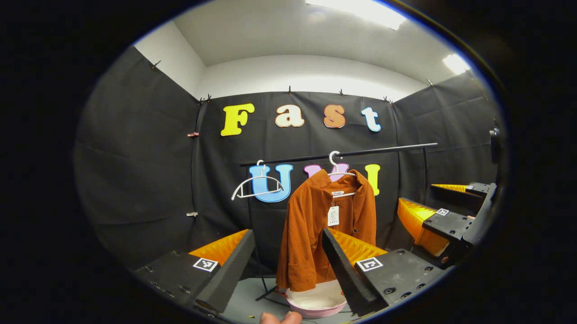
### Can you tell how far point (217,212) is from the camera? Answer in inches.
39.7 inches

### What's the range from the camera to point (174,210)? Answer in inches.
27.9 inches

### Point (234,209) is how far from the camera? Answer in inches.
39.9 inches

### what is distance of point (222,106) to the camera
Answer in inches.
43.0 inches

### What's the distance from my viewpoint to point (229,182)? Answer in inches.
40.8 inches

### Depth to point (359,168), please. Answer in inches.
42.9 inches

